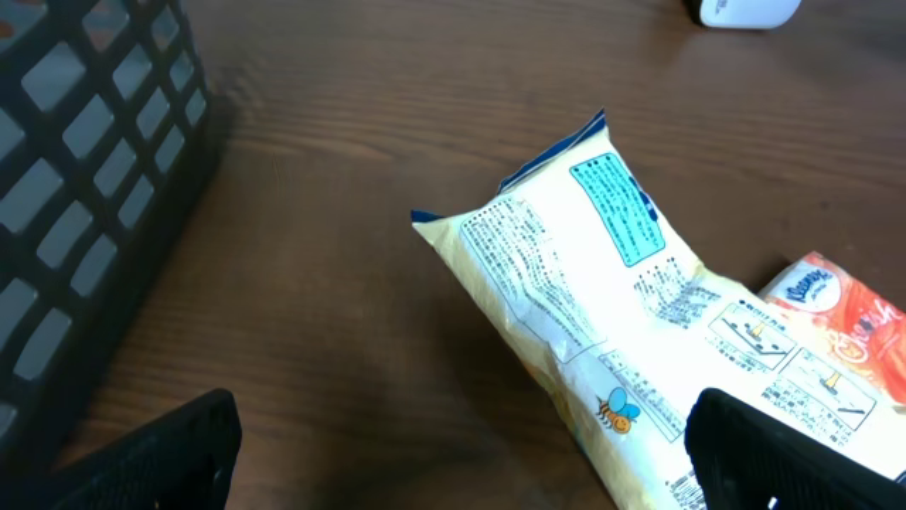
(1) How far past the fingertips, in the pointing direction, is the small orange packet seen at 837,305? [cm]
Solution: 11.9cm
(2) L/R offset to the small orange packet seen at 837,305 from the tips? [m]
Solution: right by 0.188m
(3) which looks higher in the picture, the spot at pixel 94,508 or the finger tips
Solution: the finger tips
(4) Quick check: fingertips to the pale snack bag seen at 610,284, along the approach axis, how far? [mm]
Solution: 112mm
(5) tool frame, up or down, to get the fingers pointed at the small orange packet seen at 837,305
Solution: down
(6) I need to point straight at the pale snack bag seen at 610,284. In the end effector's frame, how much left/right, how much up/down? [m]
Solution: right by 0.071m, down by 0.031m
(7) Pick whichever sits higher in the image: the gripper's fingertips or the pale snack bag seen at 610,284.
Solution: the pale snack bag seen at 610,284
